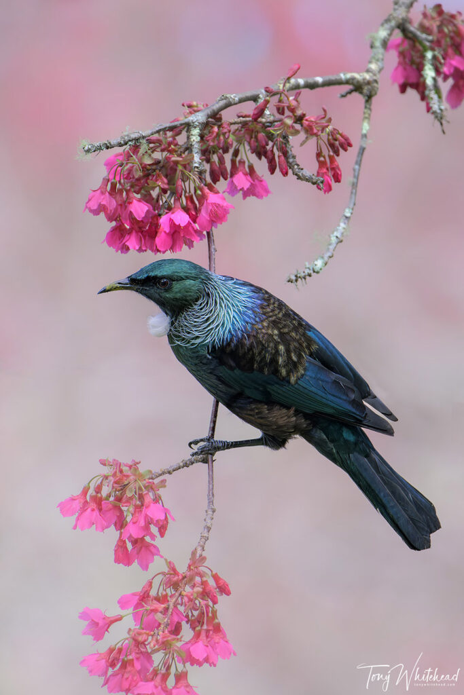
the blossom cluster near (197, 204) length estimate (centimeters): 16.5
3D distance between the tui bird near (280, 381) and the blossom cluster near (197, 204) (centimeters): 16.3
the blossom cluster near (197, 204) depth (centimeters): 67.0
